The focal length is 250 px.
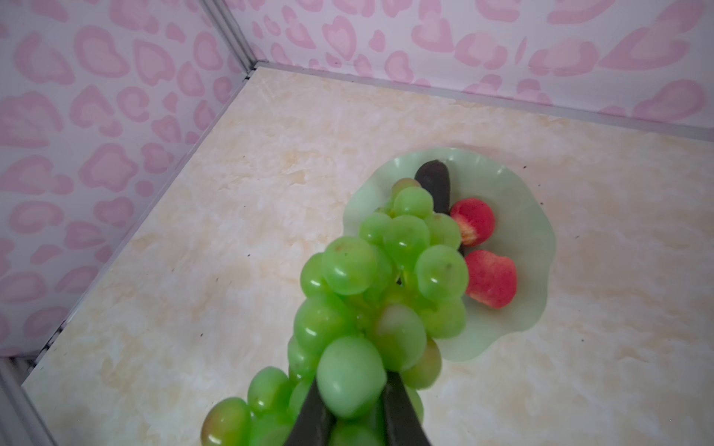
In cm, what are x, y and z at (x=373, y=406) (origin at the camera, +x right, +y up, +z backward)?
(0.5, -4.6, -6.7)

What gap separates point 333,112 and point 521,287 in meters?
0.40

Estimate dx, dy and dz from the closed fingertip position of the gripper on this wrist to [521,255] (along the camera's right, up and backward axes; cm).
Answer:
(17.9, 1.8, -17.2)

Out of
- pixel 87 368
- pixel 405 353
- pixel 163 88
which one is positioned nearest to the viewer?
pixel 405 353

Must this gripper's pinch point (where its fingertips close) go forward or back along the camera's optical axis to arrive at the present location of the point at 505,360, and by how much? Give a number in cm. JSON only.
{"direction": "forward", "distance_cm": 17.5}

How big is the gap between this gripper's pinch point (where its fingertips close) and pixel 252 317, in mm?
308

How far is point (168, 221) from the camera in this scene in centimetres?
46.7

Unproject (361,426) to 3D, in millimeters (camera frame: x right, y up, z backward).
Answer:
(2, -48, -63)

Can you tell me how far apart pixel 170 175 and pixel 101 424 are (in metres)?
0.44

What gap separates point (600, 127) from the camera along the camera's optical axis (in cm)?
34.3

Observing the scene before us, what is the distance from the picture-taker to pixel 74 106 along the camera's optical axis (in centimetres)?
42.0

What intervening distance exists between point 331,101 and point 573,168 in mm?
401

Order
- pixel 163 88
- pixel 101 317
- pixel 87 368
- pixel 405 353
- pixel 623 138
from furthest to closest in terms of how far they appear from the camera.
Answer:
pixel 163 88 → pixel 101 317 → pixel 87 368 → pixel 623 138 → pixel 405 353

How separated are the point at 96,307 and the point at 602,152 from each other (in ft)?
2.66

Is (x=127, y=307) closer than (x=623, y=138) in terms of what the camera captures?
No

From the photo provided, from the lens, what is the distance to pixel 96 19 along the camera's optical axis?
412 mm

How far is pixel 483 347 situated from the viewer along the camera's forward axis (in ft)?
0.73

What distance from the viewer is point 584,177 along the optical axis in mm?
323

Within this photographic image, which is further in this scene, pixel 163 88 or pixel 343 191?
pixel 163 88

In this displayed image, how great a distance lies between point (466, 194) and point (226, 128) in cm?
49.2

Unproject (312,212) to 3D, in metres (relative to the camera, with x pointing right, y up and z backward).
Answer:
(-0.068, 0.016, -0.400)

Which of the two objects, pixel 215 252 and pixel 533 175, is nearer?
pixel 533 175

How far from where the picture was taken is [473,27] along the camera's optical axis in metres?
0.36

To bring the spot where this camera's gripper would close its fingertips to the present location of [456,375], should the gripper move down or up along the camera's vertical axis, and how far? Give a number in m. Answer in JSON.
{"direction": "down", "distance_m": 0.106}

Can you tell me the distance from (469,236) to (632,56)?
0.29 meters

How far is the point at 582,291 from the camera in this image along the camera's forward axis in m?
0.28

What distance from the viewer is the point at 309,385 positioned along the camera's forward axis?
85 millimetres
